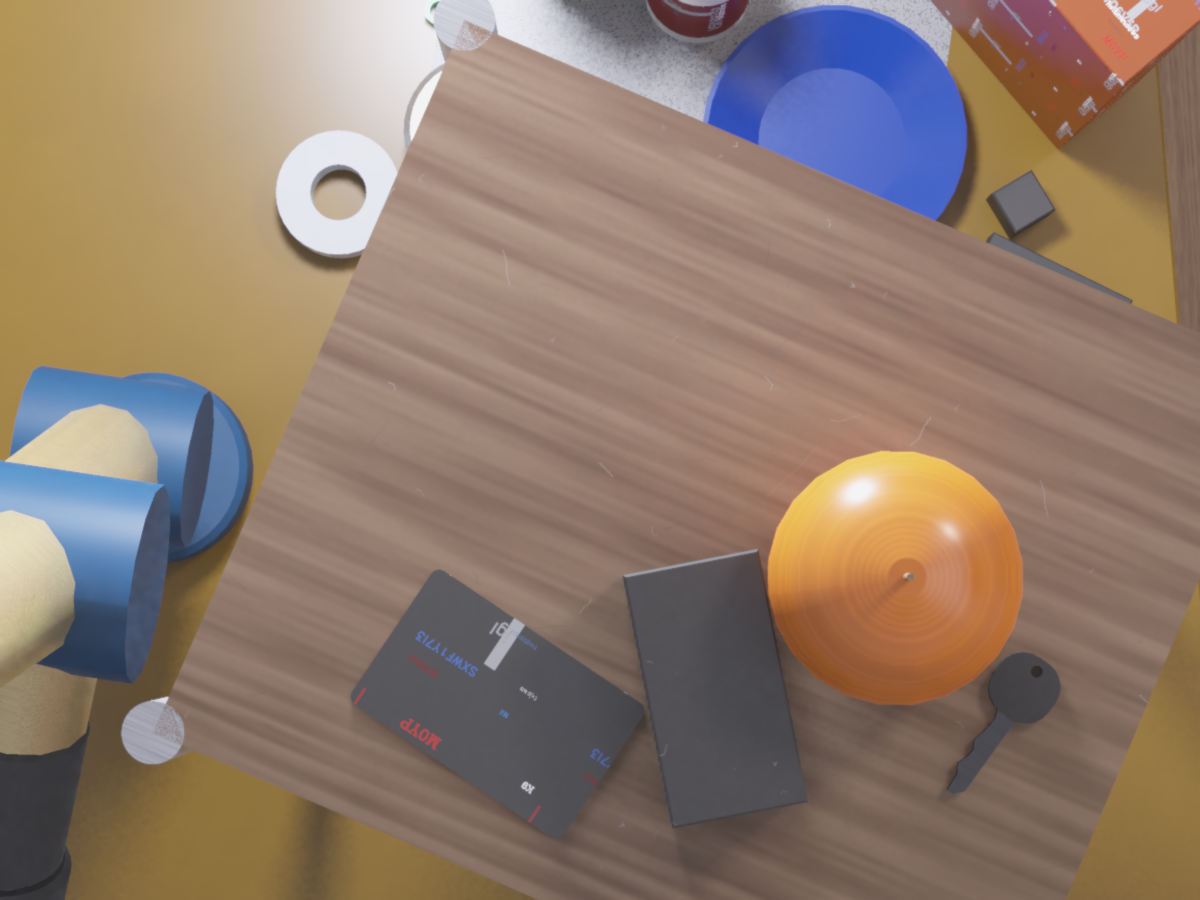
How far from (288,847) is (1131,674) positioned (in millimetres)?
733

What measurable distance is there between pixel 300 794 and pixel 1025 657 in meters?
0.248

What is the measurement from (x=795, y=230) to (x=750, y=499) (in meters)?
0.093

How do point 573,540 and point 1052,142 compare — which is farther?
point 1052,142

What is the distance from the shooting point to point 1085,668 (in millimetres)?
931

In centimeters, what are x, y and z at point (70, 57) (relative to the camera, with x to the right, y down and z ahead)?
(-30.3, -22.4, 157.9)

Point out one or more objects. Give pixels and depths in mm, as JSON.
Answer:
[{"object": "plate", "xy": [848, 103], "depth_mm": 1573}]

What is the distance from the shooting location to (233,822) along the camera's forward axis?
1.556 m

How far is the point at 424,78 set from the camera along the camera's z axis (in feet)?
5.073

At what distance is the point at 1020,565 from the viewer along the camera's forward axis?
2.898 ft

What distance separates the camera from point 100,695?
1.560m

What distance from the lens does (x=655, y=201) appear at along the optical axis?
940 millimetres

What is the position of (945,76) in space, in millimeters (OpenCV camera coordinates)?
(195, -210, 1555)

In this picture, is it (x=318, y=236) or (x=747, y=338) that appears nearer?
(x=747, y=338)

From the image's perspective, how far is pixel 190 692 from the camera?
0.931 m

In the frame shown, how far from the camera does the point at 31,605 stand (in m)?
1.041

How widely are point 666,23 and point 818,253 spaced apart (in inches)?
25.20
